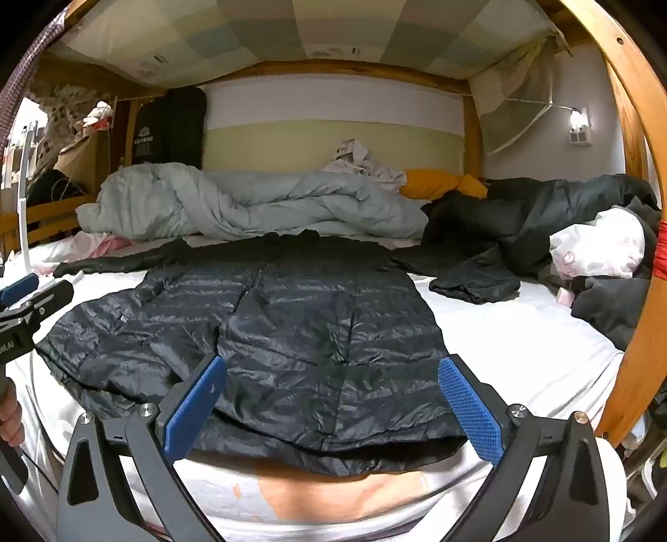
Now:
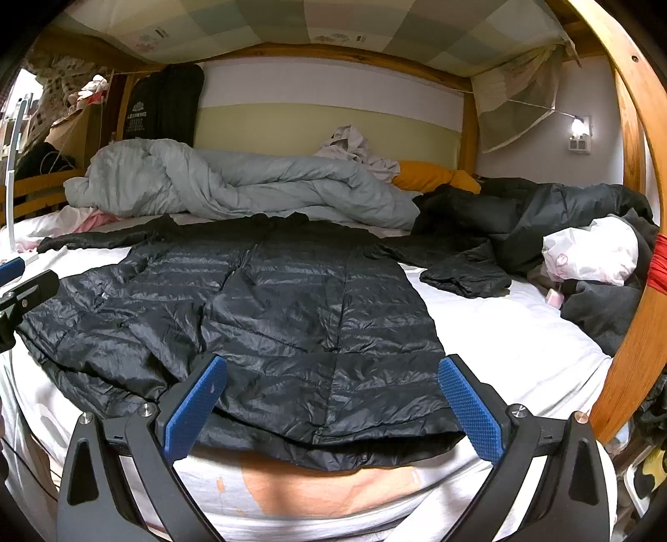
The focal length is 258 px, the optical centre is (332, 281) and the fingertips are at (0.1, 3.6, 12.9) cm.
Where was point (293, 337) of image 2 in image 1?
[304, 352]
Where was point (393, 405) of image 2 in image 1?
[398, 412]
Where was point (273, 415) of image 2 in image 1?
[285, 425]
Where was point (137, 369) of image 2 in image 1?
[158, 386]
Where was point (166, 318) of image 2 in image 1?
[184, 337]
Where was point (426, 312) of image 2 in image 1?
[433, 321]
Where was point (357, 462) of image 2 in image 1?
[365, 467]
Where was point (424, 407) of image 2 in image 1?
[427, 414]
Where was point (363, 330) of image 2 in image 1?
[372, 343]
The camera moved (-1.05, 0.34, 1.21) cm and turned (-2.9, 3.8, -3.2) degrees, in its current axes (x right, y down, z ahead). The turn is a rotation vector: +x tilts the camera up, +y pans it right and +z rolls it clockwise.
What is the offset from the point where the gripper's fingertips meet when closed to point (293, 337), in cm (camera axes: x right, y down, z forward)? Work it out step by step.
Match in image 1: (304, 352)
Lens distortion: small
Corrected for the turn = (304, 352) rotated by (2.9, -3.8, 3.2) degrees = (283, 337)
Disparity in x = 283 − 293 = -10 px
Pixels from centre = 283 − 332 = -49 px
Depth = (focal length × move right − pixels from centre × move ahead) ÷ disparity = (258 × (-1.05) − (-49) × 1.21) ÷ (-10) = (-270.9 − (-59.29)) ÷ (-10) = -211.61 ÷ (-10) = 21.2 cm
Right of the camera = (x − centre x) × depth ÷ focal length = (293 − 332) × 21.2 ÷ 258 = -3.2 cm
Down from the camera = (y − centre y) × depth ÷ focal length = (337 − 281) × 21.2 ÷ 258 = 4.6 cm
Offset = (right, down, depth) − fingertips = (-3.2, 4.6, 21.2) − (0.1, 3.6, 12.9) = (-3.3, 1.0, 8.3) cm
If I closed now, would that point be between the fingertips? no
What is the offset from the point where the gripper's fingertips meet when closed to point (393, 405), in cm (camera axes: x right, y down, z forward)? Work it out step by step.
Match in image 1: (398, 412)
Lens distortion: large, but it has little effect on this depth
Corrected for the turn = (398, 412) rotated by (2.9, -3.8, 3.2) degrees = (372, 397)
Disparity in x = 372 − 393 = -21 px
Pixels from centre = 372 − 332 = 40 px
Depth = (focal length × move right − pixels from centre × move ahead) ÷ disparity = (258 × (-1.05) − 40 × 1.21) ÷ (-21) = (-270.9 − 48.4) ÷ (-21) = -319.3 ÷ (-21) = 15.2 cm
Right of the camera ≈ 4.0 cm
Down from the camera ≈ 8.1 cm
Offset = (right, down, depth) − fingertips = (4.0, 8.1, 15.2) − (0.1, 3.6, 12.9) = (3.9, 4.5, 2.3) cm
If I closed now, would that point be between the fingertips? no
